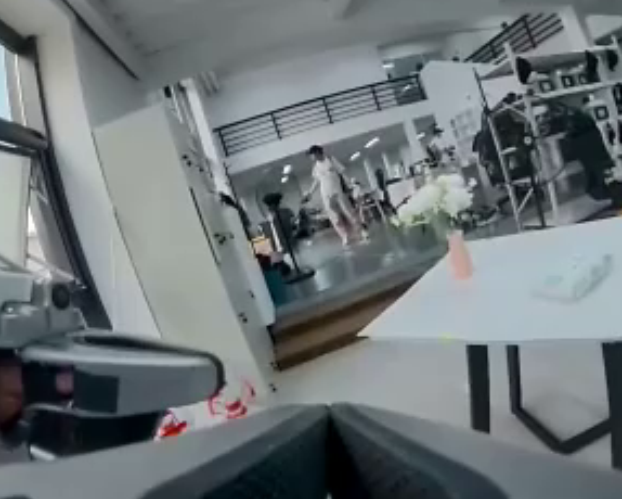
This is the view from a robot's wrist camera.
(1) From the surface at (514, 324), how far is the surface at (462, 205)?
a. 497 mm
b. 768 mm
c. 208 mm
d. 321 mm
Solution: d
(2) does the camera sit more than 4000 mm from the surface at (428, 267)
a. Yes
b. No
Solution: b
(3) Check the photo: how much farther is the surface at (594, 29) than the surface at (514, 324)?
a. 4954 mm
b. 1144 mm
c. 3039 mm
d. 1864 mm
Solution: c
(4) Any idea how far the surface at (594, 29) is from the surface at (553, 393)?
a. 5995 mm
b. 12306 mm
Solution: a
